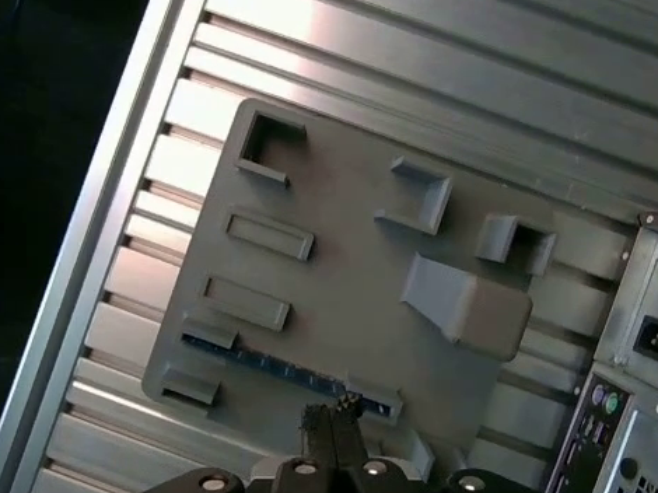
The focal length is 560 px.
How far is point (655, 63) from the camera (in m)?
0.365
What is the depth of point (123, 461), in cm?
36.8
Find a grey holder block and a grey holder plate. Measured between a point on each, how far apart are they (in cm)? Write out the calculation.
Grey holder block: at (480, 313), depth ~ 22.2 cm
Grey holder plate: at (287, 315), depth ~ 36.1 cm
Offset in the image plane ~ 8.4 cm
Depth offset = 36.1 - 22.2 = 13.9 cm
Total distance = sqrt(offset in the image plane**2 + depth offset**2) = sqrt(8.4**2 + 13.9**2) = 16.2 cm
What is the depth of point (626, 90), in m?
0.365
